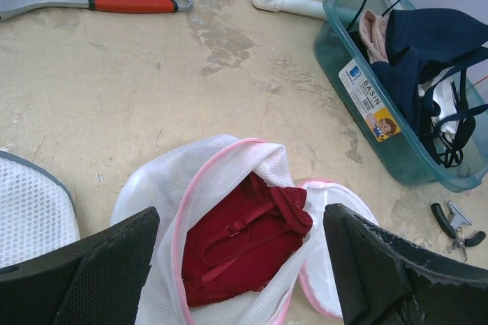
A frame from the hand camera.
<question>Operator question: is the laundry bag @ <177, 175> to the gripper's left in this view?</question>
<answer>Yes.</answer>
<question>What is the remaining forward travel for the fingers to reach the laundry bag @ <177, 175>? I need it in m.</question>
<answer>I'd say 0.092 meters.</answer>
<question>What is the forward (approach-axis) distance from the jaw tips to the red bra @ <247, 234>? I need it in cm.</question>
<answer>5.5 centimeters along the approach axis.</answer>
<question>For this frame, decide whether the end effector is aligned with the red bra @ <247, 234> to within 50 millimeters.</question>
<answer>No.</answer>
